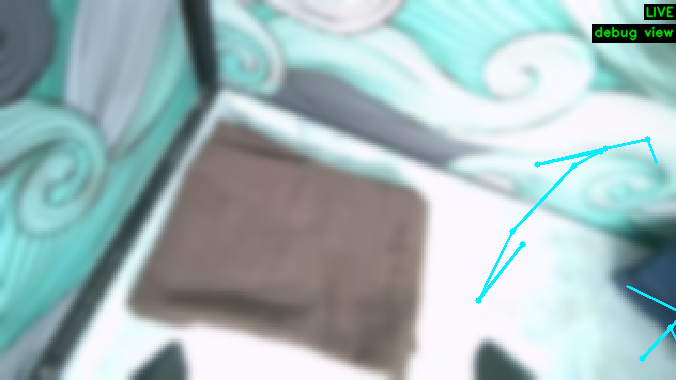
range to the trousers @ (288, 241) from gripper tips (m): 0.311
